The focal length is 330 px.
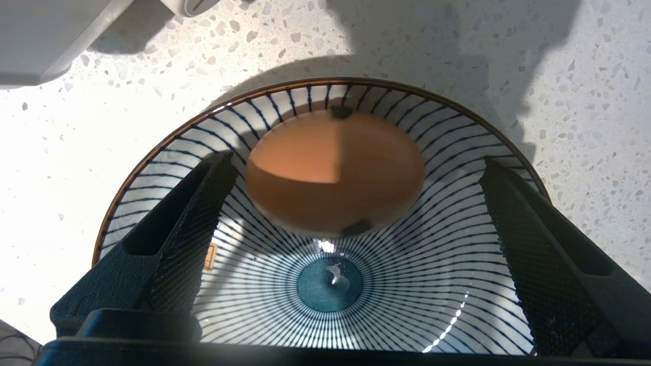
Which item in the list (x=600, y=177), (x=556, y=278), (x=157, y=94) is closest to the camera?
(x=556, y=278)

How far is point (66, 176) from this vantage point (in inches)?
5.47

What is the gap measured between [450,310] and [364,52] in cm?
12.2

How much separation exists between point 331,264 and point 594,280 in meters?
0.097

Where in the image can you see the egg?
(335, 173)

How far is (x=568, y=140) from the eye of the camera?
0.146m

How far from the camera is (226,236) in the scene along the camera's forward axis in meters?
0.140

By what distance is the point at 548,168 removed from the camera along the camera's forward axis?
150 millimetres

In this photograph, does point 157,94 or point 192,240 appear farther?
point 157,94

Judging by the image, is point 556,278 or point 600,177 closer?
point 556,278

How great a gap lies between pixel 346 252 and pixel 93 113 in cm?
12.0

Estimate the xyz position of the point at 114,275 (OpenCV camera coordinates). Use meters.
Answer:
(-0.047, 0.020, 0.072)

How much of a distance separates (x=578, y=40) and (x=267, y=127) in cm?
13.1

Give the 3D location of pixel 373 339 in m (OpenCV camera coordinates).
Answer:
(0.023, 0.076, 0.161)

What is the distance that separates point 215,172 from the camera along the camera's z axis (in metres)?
0.108

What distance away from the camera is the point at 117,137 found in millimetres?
136

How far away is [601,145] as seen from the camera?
14.8 cm

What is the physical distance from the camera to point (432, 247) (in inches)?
5.89
